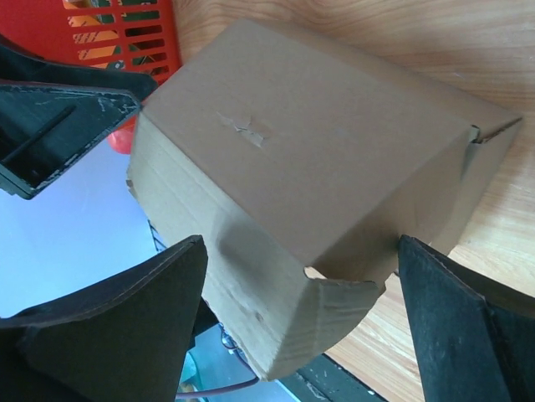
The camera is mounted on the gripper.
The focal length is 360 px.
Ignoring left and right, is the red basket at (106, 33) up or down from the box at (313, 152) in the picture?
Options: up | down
up
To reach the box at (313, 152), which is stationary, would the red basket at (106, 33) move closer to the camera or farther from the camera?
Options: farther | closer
closer
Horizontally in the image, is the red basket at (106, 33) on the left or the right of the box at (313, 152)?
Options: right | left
left
